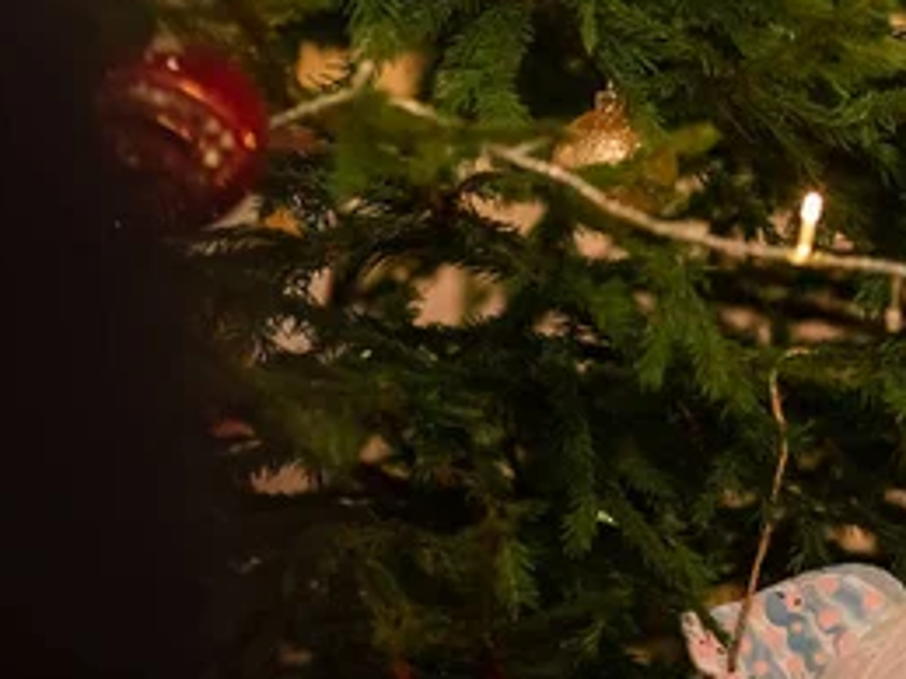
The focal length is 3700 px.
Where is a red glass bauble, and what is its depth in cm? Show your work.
Position in the image: (187, 131)
Opposite edges: (148, 54), (225, 211)
Span in the image = sqrt((225 - 148)**2 + (211 - 54)**2) = 175 px
Actual span ~ 6.9 cm
Depth = focal length * actual span / span in the image = 3700 * 6.9 / 175 = 145.9 cm
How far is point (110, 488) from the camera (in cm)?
115.2
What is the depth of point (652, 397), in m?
1.81
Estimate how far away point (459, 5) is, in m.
1.73
